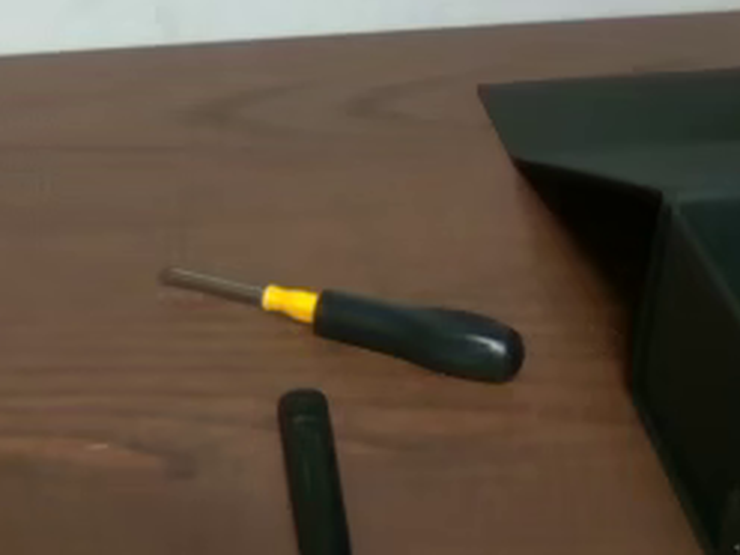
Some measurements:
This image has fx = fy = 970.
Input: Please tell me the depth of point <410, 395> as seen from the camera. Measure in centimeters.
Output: around 35.3 centimeters
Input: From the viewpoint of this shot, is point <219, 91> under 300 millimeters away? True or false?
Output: false
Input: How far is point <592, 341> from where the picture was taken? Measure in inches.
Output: around 14.8 inches
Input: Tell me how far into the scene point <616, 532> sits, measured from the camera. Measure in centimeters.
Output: around 30.7 centimeters
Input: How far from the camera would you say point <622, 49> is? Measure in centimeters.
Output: around 58.6 centimeters
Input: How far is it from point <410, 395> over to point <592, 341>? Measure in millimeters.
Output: around 74 millimeters
